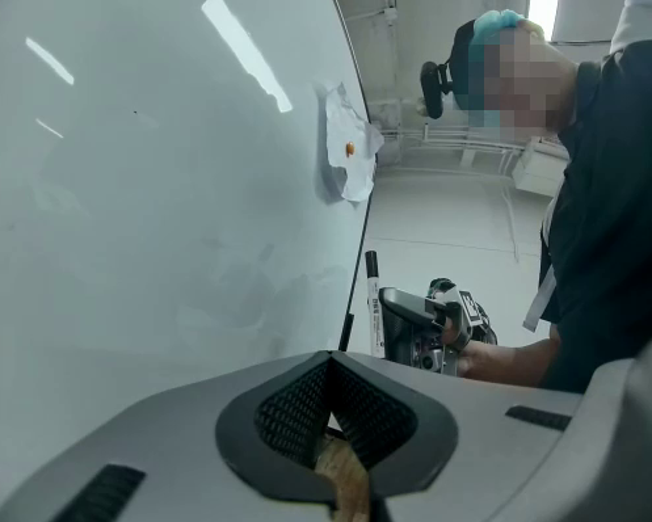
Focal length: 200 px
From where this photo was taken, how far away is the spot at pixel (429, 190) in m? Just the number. 2.21
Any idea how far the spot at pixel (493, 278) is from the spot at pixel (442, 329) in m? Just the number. 2.10
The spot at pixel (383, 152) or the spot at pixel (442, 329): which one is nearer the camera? spot at pixel (442, 329)
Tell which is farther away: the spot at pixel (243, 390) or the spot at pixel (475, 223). spot at pixel (475, 223)
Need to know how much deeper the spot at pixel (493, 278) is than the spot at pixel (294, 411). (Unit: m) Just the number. 1.58
